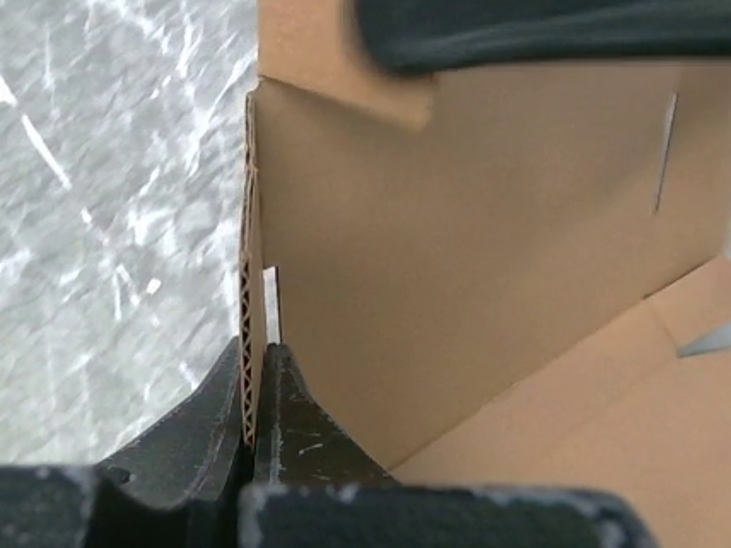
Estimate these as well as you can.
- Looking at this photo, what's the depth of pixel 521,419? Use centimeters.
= 26.0
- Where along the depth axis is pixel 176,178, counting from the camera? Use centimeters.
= 34.3
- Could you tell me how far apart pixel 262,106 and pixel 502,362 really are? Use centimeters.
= 15.2
